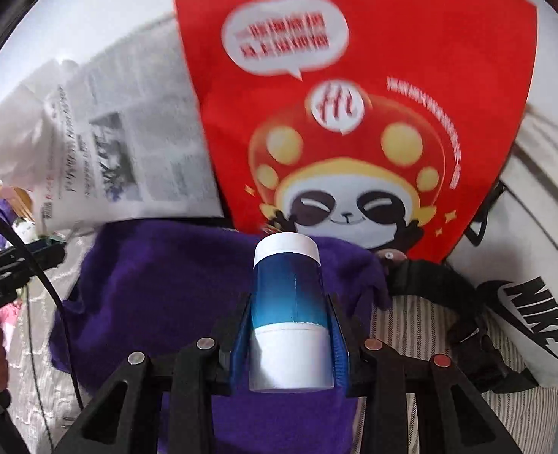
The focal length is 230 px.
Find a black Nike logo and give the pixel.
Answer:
(542, 316)

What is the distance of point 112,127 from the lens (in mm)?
177

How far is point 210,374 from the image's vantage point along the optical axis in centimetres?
6.2

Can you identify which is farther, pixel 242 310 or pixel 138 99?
pixel 138 99

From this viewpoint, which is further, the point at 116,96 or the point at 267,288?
the point at 116,96

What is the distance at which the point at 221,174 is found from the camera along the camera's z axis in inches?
7.72

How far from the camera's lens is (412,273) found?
18.6 cm

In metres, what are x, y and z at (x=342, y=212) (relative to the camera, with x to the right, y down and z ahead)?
(0.050, -0.012, 0.180)

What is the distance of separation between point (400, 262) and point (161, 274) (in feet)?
0.826

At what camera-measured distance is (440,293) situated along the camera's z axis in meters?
0.179

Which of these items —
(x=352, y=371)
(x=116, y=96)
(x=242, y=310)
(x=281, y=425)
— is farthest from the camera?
(x=116, y=96)

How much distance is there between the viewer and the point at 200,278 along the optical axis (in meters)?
0.228

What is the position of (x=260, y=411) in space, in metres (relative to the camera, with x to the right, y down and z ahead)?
(-0.016, 0.144, 0.141)

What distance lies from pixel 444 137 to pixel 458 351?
18.3cm

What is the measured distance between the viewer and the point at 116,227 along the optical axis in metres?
0.258

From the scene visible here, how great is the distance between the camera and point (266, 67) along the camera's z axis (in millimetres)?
120

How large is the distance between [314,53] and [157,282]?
10.05 inches

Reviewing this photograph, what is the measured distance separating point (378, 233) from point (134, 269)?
0.897ft
